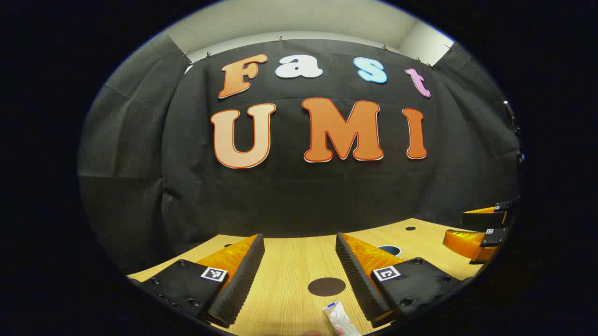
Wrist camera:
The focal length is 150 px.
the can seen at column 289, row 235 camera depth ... Not in view.
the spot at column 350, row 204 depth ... 65.8 centimeters.
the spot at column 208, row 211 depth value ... 63.7 centimeters.
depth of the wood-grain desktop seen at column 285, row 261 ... 40.4 centimeters.
